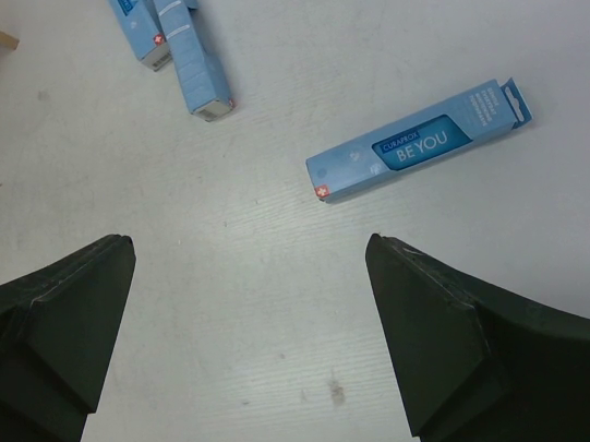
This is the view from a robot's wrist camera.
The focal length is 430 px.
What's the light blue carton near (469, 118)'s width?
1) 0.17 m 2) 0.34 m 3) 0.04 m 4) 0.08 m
3

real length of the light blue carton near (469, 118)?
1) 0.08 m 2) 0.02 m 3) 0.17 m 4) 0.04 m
3

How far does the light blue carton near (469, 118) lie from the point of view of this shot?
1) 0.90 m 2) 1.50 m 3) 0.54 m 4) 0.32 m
4

